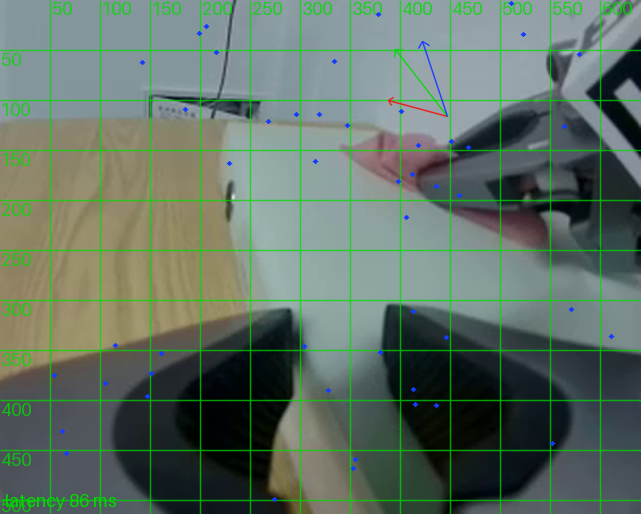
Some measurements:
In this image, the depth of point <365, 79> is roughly 20.7 in.
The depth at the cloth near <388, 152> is 8.5 in.
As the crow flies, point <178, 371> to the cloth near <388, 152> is 7.8 in.
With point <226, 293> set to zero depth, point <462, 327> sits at -4.1 in.
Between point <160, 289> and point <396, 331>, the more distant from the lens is point <160, 289>.
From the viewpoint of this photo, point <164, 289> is 7.2 in away.
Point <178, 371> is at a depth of 2.6 in.
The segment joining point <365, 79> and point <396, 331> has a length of 22.1 in.
